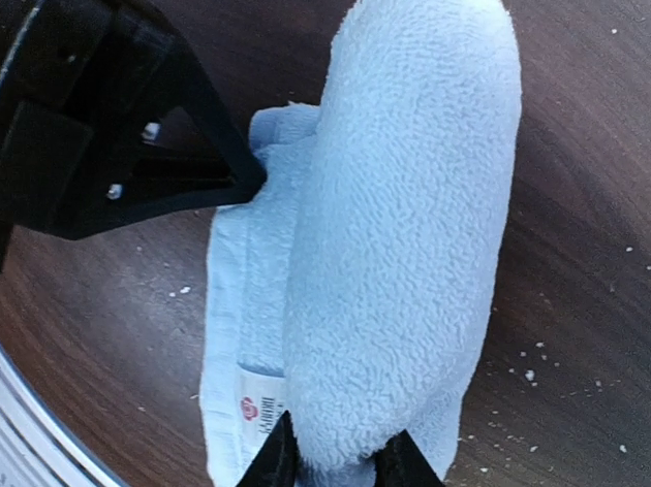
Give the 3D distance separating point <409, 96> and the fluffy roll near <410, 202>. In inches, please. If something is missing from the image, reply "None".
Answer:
~1.0 inches
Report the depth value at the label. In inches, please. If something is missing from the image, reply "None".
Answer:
~4.9 inches
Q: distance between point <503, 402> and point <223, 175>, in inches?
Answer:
~6.4 inches
